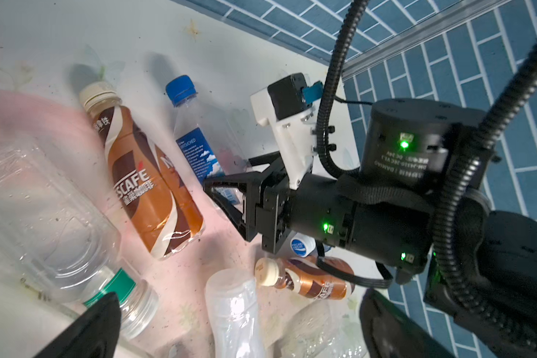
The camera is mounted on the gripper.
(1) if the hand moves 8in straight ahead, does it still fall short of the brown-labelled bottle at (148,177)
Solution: No.
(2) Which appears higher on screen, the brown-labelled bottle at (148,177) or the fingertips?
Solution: The brown-labelled bottle at (148,177).
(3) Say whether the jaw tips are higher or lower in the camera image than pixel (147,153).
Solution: Lower.
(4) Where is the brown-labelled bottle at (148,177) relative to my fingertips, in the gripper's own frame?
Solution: Left by 7.9cm, then down by 2.5cm, then forward by 13.0cm.
